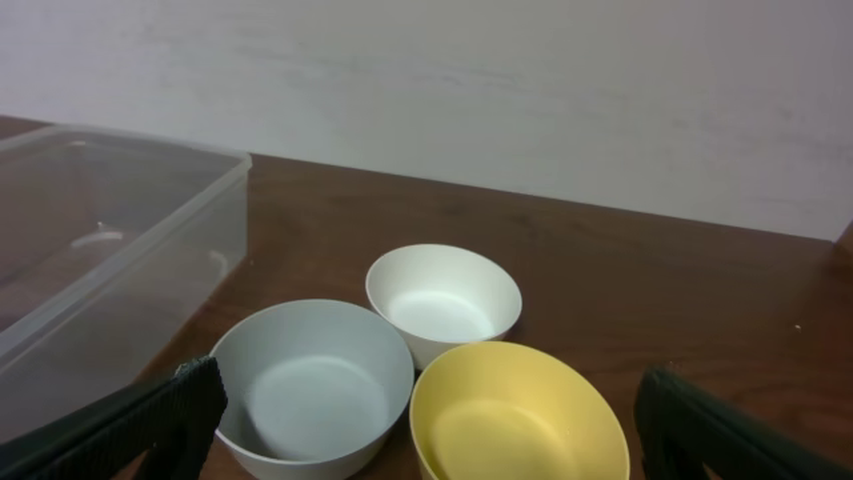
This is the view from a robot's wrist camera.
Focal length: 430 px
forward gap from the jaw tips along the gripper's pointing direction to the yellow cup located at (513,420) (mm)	143
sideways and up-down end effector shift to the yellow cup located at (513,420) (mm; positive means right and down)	(+61, +162)
